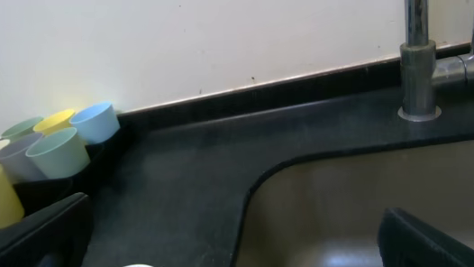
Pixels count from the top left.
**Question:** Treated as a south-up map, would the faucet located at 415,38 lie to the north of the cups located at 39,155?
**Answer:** No.

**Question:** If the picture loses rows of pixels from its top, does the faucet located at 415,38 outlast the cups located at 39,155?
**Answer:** No.

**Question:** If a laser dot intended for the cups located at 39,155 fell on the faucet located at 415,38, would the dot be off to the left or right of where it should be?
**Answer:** Right.

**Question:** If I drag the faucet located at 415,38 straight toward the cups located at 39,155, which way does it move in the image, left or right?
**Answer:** Left.

